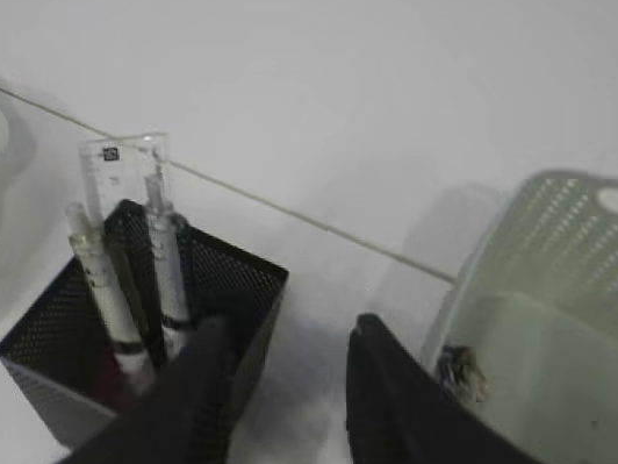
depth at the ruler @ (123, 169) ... 20.4 cm
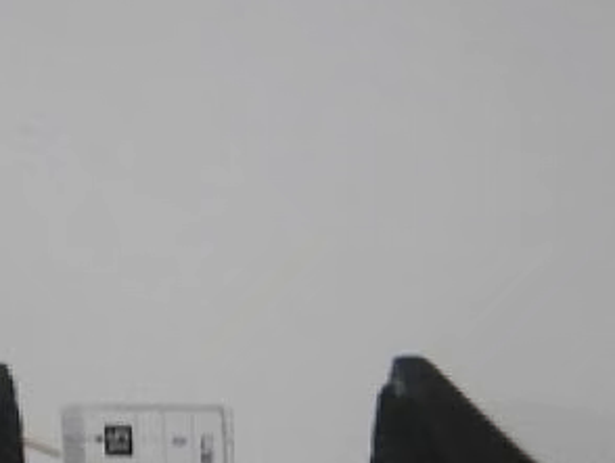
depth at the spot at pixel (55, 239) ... 41.2 cm
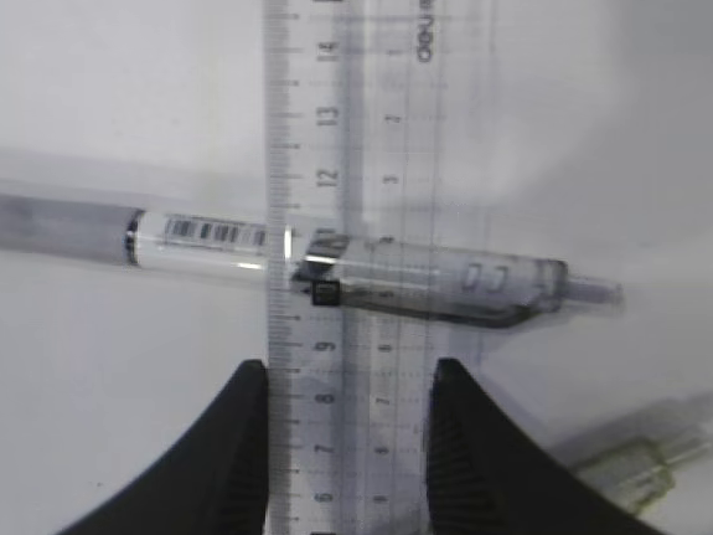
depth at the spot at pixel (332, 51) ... 10.6 cm
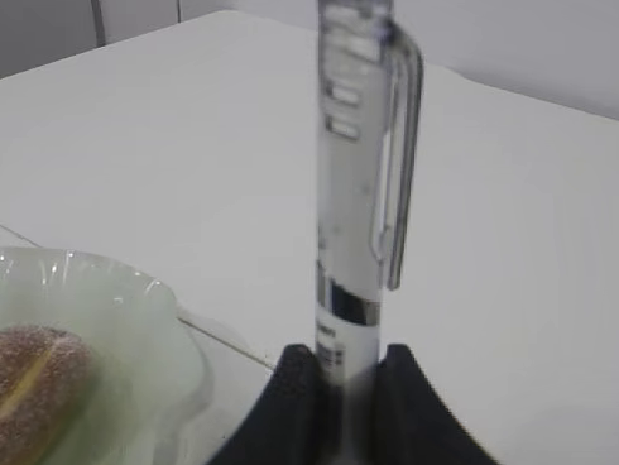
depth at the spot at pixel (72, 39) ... 127.0 cm
